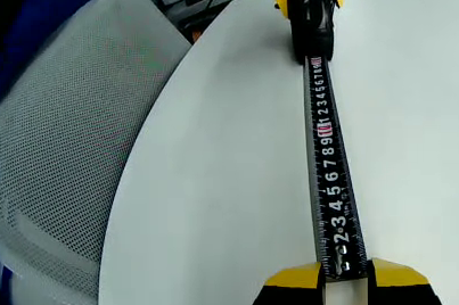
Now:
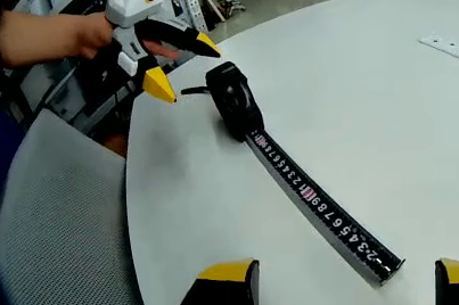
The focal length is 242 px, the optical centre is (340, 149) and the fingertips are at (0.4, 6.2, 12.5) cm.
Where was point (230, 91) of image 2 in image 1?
[306, 2]
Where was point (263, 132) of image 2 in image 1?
[325, 60]
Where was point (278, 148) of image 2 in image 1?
[327, 74]
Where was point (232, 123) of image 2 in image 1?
[298, 39]
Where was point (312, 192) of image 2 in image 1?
[329, 131]
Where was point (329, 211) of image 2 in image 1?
[332, 159]
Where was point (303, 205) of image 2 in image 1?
[311, 138]
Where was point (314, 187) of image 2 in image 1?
[335, 126]
